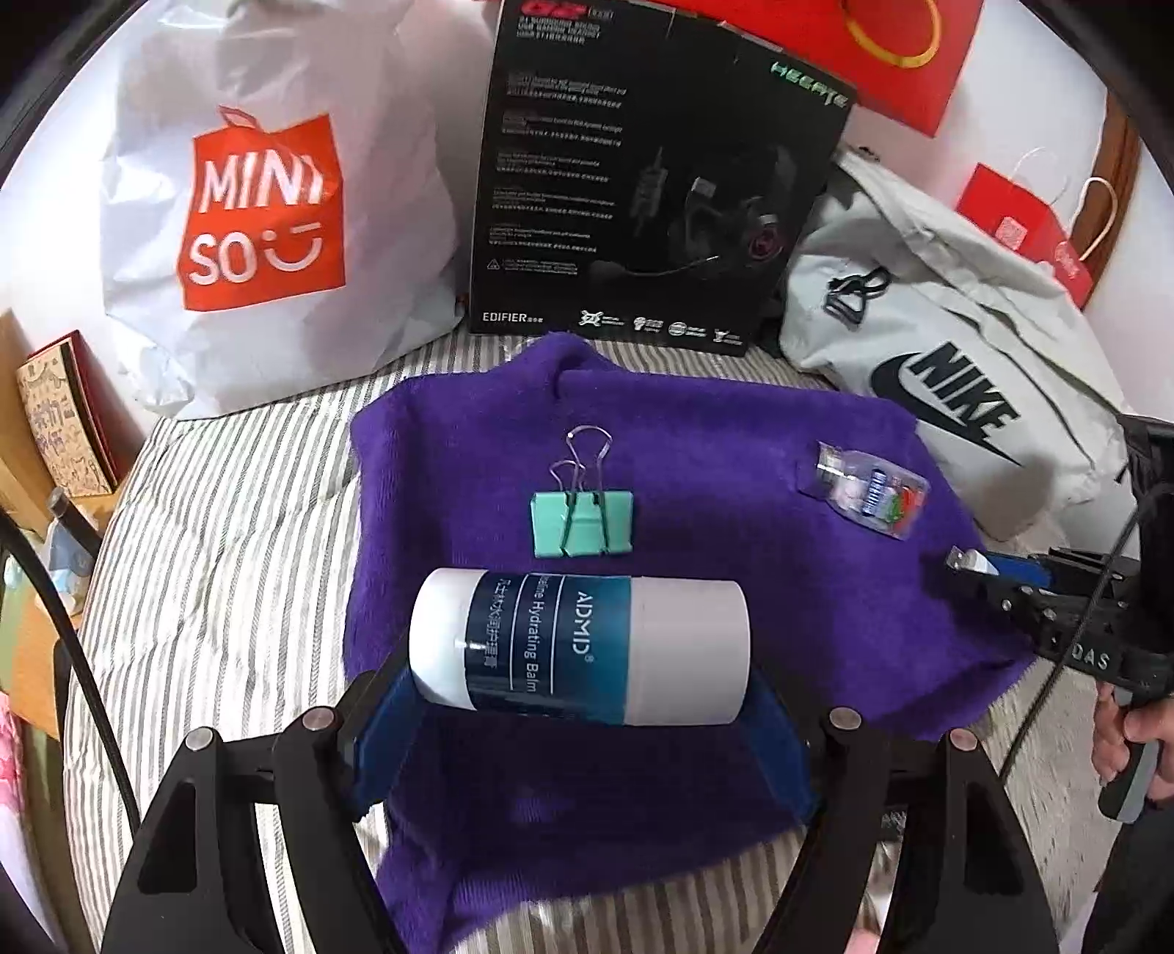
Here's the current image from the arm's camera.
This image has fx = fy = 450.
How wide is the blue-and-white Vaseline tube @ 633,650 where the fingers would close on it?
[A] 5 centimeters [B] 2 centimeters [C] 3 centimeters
C
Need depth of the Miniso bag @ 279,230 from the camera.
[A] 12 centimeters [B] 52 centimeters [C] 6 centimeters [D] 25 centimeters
A
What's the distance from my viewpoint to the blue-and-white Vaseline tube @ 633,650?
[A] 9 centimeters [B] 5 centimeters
A
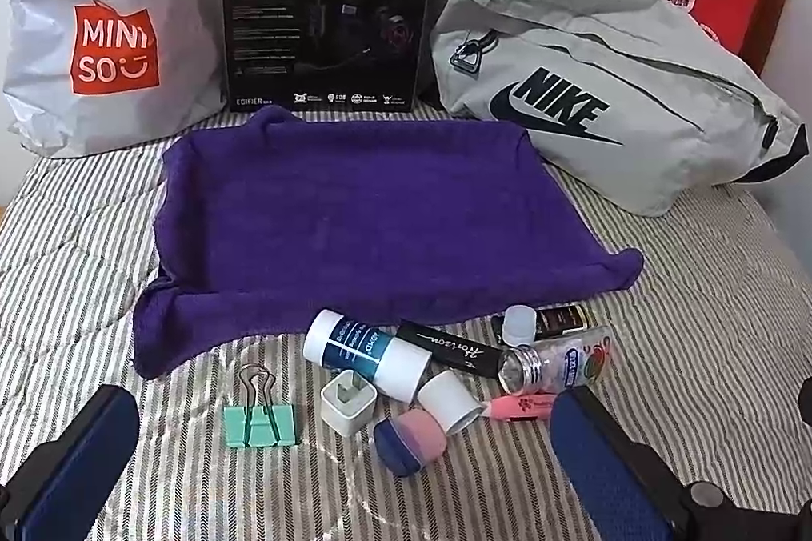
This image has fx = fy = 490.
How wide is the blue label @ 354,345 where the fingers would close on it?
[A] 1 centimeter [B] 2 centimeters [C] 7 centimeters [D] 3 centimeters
D
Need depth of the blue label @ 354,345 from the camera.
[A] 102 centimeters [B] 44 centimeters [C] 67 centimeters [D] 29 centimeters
D
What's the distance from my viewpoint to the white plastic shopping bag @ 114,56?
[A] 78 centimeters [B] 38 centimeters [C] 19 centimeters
B
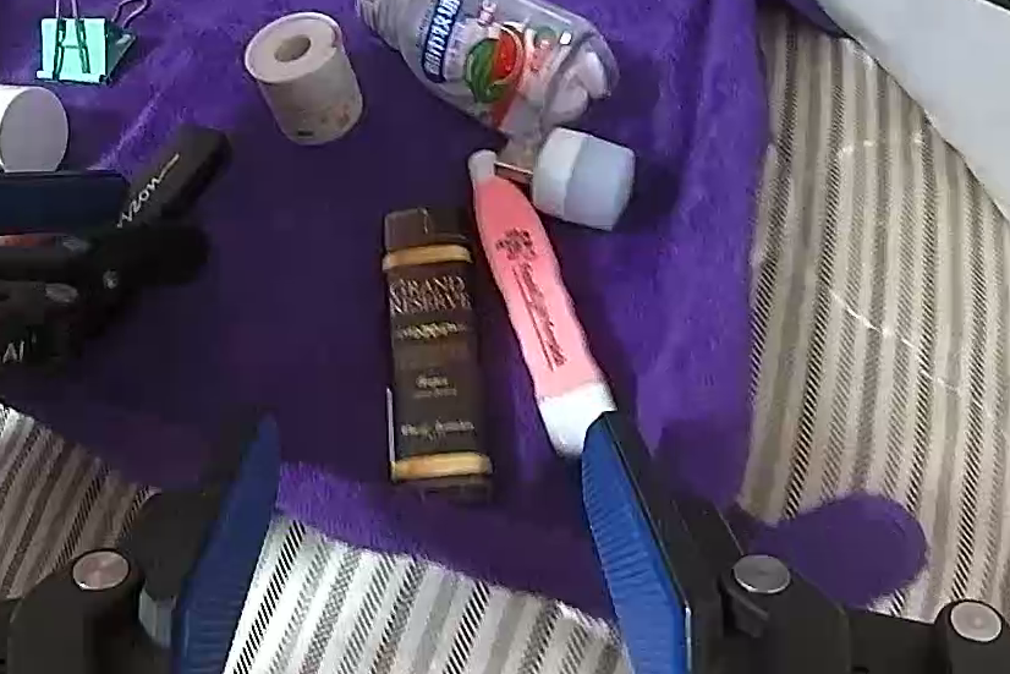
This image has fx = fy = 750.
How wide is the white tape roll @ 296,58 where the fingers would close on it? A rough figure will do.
3 centimeters
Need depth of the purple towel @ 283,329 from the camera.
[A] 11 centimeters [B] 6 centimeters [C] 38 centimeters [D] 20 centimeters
D
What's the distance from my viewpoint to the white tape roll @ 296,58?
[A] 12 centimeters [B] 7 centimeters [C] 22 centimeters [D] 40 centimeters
C
